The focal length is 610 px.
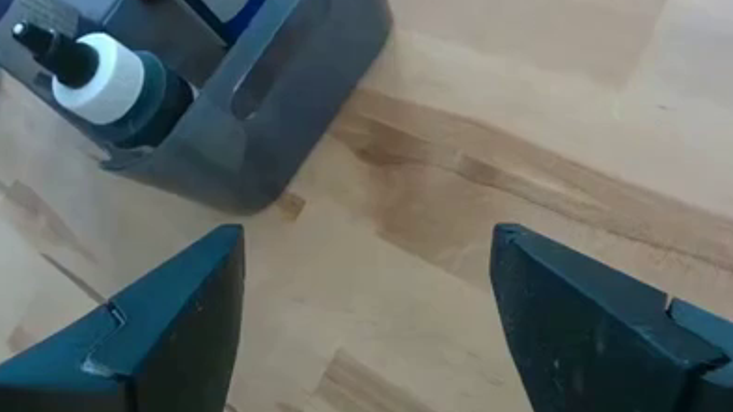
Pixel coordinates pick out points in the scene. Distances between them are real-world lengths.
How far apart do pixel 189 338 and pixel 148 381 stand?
0.012 meters

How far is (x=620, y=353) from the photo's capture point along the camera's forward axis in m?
0.074

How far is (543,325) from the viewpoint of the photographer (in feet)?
0.302

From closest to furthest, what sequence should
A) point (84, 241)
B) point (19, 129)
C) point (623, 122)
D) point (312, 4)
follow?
point (312, 4), point (623, 122), point (84, 241), point (19, 129)

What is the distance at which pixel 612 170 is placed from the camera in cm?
21.8

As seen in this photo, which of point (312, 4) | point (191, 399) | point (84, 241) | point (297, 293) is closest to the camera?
point (191, 399)

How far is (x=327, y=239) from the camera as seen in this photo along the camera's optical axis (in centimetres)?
24.9

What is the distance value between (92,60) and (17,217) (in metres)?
0.183

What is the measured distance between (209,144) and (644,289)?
0.480ft

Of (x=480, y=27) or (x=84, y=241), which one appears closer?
(x=480, y=27)

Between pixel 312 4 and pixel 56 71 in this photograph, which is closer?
pixel 56 71

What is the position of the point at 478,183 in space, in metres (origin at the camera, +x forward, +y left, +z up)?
(0.234, -0.042, 0.009)

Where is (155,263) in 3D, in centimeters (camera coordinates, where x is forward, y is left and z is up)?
(27.6, 9.7, -2.6)

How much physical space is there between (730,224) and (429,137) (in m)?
0.107

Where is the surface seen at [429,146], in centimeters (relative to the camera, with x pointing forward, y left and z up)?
(24.6, -2.5, 2.4)

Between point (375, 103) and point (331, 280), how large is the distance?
0.256ft

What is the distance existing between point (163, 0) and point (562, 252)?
302 mm

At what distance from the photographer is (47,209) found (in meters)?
0.313

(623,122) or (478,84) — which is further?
(478,84)

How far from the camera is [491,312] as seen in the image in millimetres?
218

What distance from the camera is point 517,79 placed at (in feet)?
0.791

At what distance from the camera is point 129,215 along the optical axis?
29.0 cm

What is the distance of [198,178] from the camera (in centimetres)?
20.6
